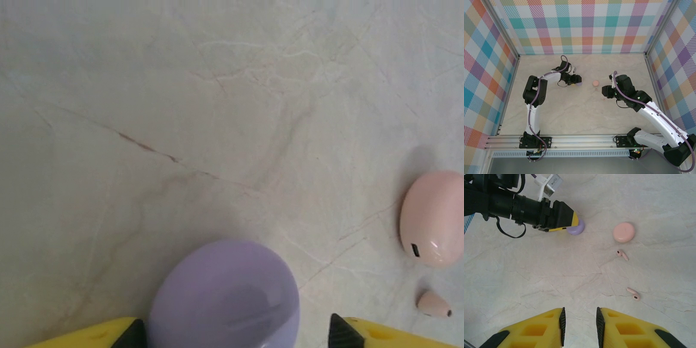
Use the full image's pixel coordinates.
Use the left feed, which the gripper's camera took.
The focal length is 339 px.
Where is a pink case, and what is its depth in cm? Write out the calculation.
Location: (437, 216)
Edge pixels: (426, 264), (449, 171)
Size in the image = sqrt((449 - 426)**2 + (264 - 171)**2) = 96 px
Physical size ~ 4.7 cm
Distance from the camera = focal length * physical size / size in the image = 339 * 4.7 / 96 = 16.6 cm
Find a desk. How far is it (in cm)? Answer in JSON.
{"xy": [179, 129], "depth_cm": 9.6}
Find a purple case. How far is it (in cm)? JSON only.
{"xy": [222, 332], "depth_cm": 8.7}
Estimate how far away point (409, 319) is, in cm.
18.8
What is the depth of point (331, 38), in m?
0.128
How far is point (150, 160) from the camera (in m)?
0.092
